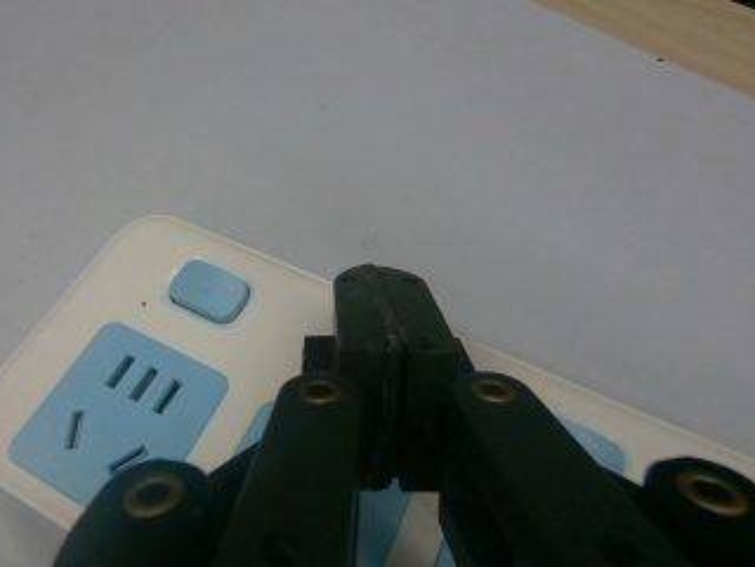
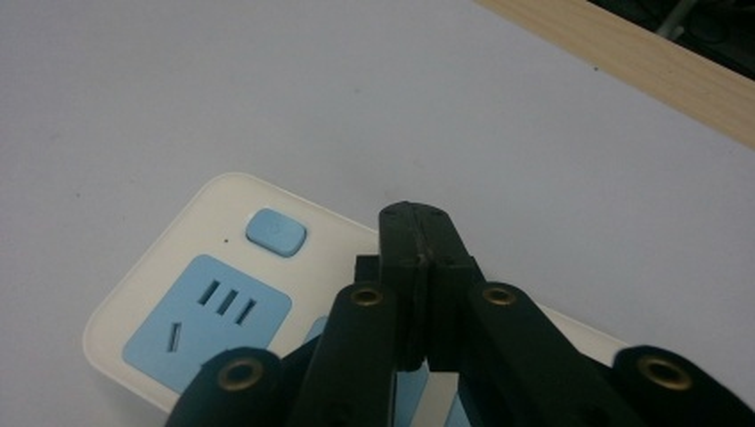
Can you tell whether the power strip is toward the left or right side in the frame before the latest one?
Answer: left
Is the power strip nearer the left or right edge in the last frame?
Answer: left
